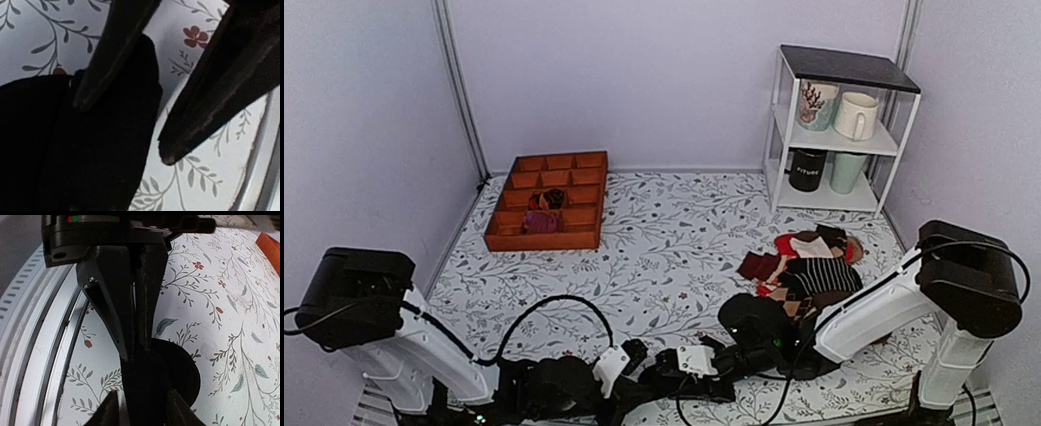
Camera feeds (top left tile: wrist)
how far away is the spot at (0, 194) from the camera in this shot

Around 10.1cm.

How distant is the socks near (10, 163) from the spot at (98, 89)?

Best guess: 4.8cm.

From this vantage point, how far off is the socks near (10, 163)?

10.7cm.

